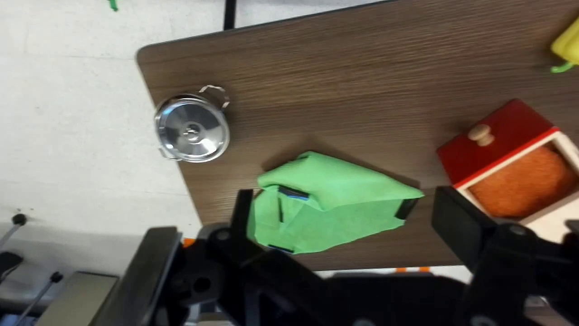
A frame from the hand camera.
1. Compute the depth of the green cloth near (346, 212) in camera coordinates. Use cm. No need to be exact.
around 56 cm
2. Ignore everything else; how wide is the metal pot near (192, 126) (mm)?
around 101 mm
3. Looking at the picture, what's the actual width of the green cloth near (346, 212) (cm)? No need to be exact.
around 24 cm
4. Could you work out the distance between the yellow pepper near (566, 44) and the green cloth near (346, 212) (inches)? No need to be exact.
around 14 in
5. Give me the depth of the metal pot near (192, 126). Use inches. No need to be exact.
around 18 in
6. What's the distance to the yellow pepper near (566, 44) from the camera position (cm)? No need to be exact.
around 37 cm
